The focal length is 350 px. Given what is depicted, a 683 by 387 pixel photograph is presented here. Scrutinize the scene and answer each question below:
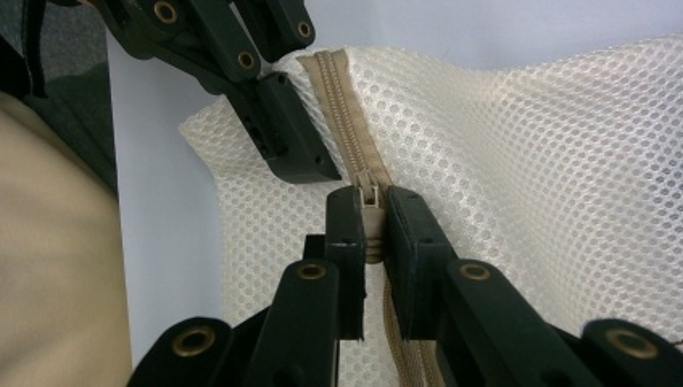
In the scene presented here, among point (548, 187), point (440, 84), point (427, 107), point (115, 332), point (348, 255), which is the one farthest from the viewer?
point (115, 332)

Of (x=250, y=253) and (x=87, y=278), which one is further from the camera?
(x=87, y=278)

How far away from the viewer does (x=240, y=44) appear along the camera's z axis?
4.19 inches

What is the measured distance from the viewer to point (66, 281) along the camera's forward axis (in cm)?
18.5

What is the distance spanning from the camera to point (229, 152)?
15.1cm

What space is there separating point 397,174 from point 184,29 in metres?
0.076

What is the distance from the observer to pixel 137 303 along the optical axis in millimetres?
163

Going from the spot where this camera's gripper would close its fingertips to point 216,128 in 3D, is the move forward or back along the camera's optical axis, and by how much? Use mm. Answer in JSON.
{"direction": "forward", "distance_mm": 36}

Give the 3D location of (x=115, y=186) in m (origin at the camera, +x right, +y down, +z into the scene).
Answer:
(-0.145, -0.004, 0.223)

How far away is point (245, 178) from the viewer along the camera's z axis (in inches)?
6.11

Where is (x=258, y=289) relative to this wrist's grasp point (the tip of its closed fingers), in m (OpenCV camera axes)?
(-0.042, 0.033, 0.030)

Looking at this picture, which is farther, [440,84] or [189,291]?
[189,291]

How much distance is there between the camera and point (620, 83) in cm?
14.7

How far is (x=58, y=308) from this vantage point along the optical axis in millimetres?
178

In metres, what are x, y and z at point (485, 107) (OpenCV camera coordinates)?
(0.063, -0.037, 0.151)

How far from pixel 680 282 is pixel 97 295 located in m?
0.272

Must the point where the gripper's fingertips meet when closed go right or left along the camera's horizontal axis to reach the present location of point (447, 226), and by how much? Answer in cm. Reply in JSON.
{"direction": "right", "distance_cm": 2.2}

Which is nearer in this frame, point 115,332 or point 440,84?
point 440,84

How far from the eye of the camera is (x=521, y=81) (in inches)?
5.92

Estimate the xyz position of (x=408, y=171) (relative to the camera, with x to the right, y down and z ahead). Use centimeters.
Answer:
(1.9, -0.6, 10.0)

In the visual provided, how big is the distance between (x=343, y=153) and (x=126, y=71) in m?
0.133

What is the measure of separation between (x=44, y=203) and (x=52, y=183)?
0.045ft

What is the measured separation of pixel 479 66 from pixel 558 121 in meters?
0.044

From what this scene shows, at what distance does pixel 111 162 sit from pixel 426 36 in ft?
0.681

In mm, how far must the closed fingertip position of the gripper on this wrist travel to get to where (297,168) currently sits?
28

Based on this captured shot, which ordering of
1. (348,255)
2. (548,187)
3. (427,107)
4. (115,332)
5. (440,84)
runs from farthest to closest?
(115,332) → (548,187) → (440,84) → (427,107) → (348,255)

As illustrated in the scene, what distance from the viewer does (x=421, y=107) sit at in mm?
102
